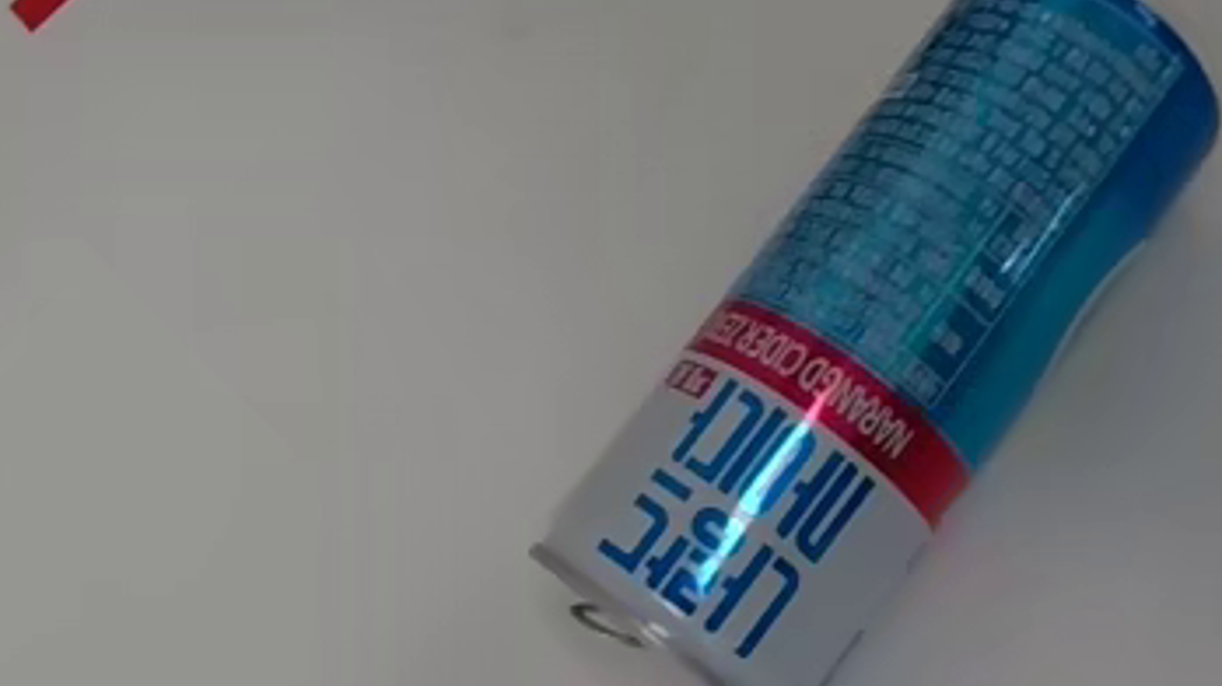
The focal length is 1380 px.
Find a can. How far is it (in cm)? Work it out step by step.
Location: (887, 344)
Edges: (653, 646), (1144, 4)
Apparent span = sqrt((1144 - 653)**2 + (646 - 4)**2) = 808 px
True span ~ 12.9 cm
Depth = focal length * true span / apparent span = 1380 * 12.9 / 808 = 22.0 cm
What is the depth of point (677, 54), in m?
0.313
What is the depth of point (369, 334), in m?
0.312
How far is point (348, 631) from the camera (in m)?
0.283
